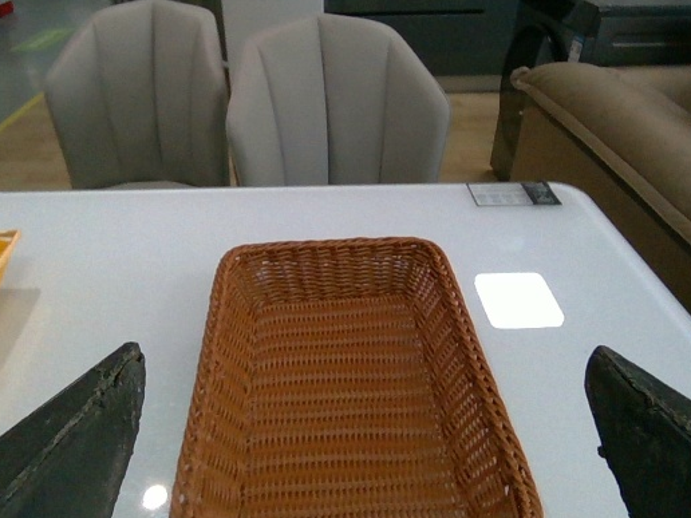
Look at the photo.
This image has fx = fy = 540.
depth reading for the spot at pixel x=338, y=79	1.069 m
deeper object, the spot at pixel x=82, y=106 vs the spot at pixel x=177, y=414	The spot at pixel x=82, y=106
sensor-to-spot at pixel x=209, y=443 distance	0.401 m
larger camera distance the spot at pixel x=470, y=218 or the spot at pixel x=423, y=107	The spot at pixel x=423, y=107
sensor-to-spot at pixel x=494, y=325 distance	0.597 m
